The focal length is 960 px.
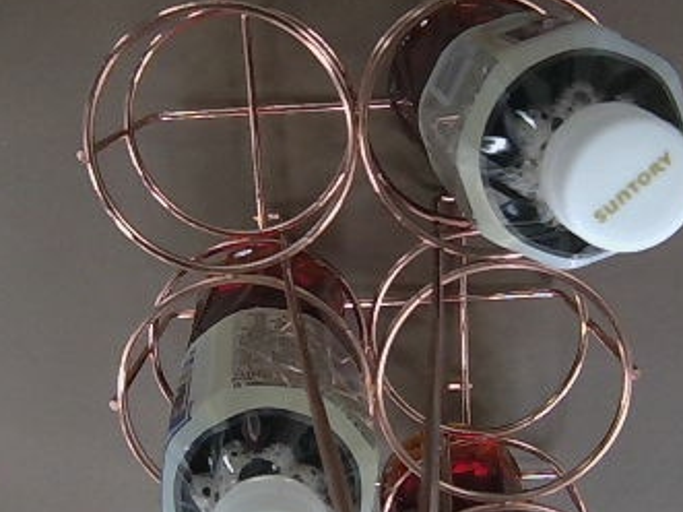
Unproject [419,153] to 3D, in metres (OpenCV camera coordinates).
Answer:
(0.034, -0.044, 0.416)

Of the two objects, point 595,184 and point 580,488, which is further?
point 580,488

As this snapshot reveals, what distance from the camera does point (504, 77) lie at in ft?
0.84

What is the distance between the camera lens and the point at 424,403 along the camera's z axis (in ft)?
1.47

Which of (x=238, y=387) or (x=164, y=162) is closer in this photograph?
(x=238, y=387)

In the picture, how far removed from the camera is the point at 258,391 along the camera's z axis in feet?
0.93

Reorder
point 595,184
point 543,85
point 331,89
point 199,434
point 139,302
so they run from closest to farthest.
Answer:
1. point 595,184
2. point 543,85
3. point 199,434
4. point 331,89
5. point 139,302

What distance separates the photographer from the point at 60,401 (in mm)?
456

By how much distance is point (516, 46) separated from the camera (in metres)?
0.27

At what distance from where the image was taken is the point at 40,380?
17.89 inches

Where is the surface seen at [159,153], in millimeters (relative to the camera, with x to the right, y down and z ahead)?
(-80, -45, 424)

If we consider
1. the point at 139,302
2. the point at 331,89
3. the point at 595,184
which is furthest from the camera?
the point at 139,302

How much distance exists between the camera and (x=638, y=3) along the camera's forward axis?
0.39 metres

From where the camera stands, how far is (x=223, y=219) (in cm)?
42.9

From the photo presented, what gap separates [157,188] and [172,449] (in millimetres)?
169

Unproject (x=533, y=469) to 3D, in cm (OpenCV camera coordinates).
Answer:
(9.0, 10.0, 44.9)

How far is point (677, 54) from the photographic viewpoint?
399mm

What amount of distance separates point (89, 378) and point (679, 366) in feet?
0.89

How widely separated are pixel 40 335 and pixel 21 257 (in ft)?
0.12

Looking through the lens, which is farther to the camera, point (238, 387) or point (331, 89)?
point (331, 89)

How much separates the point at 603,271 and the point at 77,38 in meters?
0.25

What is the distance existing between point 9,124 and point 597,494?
1.041 ft

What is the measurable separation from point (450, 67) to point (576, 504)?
23.6cm
